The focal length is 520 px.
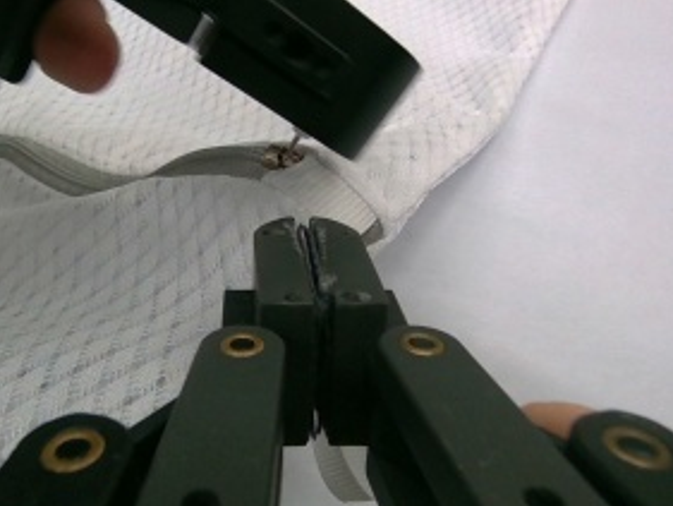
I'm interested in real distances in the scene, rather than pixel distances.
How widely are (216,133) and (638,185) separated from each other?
15.5 cm

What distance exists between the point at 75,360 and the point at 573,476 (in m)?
0.12

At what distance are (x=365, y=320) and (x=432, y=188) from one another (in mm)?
112

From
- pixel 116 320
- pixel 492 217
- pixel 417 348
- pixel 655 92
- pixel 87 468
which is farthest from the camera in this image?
pixel 655 92

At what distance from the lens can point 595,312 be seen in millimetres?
162

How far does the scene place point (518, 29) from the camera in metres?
0.25

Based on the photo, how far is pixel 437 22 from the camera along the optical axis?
25.5 cm

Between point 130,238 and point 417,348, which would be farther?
point 130,238

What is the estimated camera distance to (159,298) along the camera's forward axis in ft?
0.48

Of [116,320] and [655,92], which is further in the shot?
[655,92]

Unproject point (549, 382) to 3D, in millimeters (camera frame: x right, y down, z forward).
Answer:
(57, 35, 148)

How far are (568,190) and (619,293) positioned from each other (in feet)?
0.14

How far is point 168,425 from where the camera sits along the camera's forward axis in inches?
2.16

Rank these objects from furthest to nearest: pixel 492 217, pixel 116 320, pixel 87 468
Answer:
pixel 492 217 > pixel 116 320 > pixel 87 468

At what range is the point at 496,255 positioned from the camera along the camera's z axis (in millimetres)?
173

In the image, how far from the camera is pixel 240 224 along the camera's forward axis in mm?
143

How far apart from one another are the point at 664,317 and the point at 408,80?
0.11 m

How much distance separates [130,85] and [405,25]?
0.13m

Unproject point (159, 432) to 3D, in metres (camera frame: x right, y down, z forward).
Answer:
(-0.021, 0.021, 0.059)

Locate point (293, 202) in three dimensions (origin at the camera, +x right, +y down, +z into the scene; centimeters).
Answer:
(-1.1, -1.3, 13.0)

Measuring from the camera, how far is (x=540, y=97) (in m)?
0.22

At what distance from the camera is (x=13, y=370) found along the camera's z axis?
0.410 feet

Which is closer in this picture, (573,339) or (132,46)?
(573,339)
